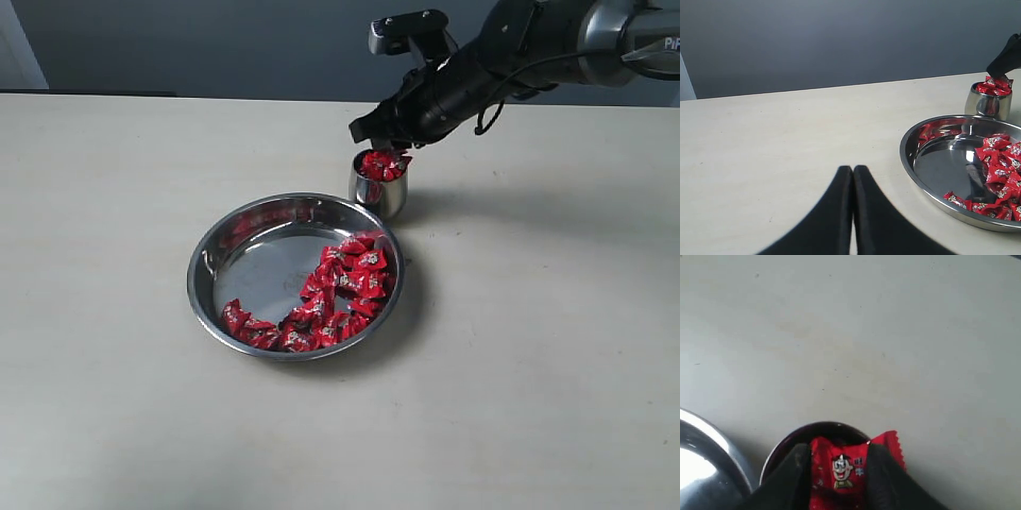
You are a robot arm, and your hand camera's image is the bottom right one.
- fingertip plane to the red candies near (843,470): 0.7 cm.
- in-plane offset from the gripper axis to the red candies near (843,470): Right by 0.1 cm, down by 0.8 cm.
